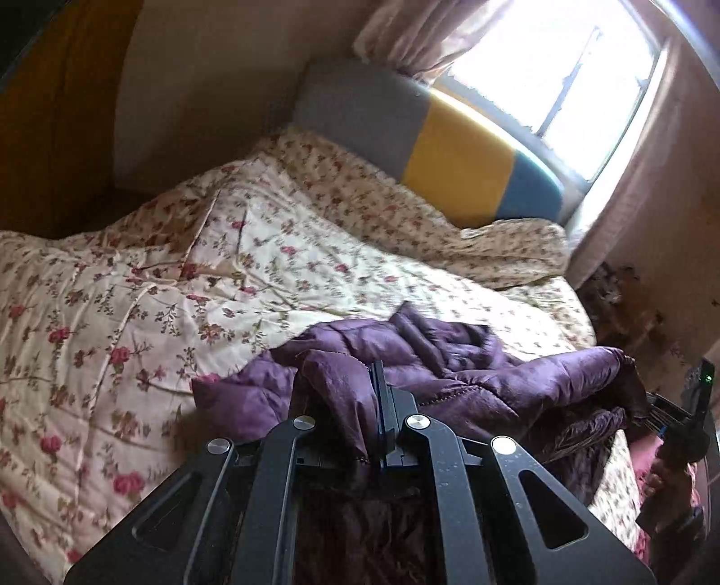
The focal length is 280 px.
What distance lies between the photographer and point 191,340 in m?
0.225

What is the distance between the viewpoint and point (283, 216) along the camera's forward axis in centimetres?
50.3

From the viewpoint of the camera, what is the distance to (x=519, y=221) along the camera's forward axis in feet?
2.950

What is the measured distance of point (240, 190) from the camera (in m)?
0.463

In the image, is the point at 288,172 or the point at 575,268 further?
the point at 575,268

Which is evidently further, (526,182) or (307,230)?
(526,182)

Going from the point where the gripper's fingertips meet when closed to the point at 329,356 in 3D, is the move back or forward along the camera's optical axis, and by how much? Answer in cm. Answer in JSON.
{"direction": "back", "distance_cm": 2.9}

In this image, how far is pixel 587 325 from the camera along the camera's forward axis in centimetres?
79.7

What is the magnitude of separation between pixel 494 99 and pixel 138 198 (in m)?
1.692

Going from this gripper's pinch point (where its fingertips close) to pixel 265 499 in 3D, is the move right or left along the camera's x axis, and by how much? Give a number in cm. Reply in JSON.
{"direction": "left", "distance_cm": 2.1}

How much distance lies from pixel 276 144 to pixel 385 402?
742mm

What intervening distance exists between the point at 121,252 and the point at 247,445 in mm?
442

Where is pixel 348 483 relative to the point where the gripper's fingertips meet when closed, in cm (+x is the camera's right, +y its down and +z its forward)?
(-0.3, 1.9, -6.0)

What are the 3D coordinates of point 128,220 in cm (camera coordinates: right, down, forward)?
(-49.0, -17.5, 42.4)

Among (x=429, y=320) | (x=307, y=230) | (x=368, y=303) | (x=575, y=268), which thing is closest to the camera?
(x=429, y=320)

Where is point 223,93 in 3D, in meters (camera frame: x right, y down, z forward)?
(-0.513, -0.792, 0.740)

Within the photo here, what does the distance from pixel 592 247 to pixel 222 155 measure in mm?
1811

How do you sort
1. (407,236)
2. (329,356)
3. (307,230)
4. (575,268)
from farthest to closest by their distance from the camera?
(575,268) → (407,236) → (307,230) → (329,356)

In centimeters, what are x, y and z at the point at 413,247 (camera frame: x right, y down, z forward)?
(16.9, -16.9, 84.0)

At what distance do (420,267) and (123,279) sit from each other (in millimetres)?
574

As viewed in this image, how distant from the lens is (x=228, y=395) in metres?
0.177

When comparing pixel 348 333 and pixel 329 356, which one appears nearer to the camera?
pixel 329 356

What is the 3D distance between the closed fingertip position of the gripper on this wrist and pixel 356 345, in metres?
0.135

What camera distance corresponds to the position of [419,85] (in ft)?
2.136

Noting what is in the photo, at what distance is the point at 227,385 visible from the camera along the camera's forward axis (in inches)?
7.26

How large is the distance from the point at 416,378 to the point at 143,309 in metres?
0.297

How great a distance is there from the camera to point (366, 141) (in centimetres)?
69.7
